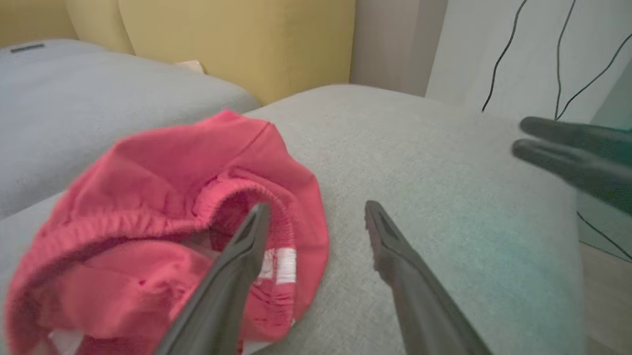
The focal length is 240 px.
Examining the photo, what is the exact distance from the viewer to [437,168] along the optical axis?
0.950 ft

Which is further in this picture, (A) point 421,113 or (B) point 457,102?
(B) point 457,102

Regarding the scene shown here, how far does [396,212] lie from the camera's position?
8.94 inches

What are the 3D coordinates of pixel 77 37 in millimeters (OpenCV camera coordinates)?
(-1883, -1187, 1772)

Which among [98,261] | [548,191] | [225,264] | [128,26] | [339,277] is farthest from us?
[128,26]

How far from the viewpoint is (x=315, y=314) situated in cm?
15.1

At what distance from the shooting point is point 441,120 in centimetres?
41.5

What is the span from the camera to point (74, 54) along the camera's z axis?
3.225ft

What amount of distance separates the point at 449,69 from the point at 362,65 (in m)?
0.312

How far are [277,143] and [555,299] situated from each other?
0.811ft

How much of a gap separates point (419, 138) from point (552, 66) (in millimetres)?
641

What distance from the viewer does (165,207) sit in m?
0.125

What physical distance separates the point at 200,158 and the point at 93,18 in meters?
1.955

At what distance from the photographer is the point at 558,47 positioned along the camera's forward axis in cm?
60.1

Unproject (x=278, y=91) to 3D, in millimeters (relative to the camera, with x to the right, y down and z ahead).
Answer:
(-103, -261, 651)

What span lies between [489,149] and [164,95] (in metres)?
0.669

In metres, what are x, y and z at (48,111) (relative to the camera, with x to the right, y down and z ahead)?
(-0.565, -0.161, 0.476)

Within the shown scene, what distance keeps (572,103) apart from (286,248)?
91.2cm

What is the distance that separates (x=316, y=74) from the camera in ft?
2.217

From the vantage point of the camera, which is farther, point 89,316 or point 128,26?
point 128,26

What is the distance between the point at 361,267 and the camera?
179mm

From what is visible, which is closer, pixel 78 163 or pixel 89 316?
pixel 89 316

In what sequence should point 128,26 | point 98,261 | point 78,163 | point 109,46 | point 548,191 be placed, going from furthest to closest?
point 109,46, point 128,26, point 78,163, point 548,191, point 98,261
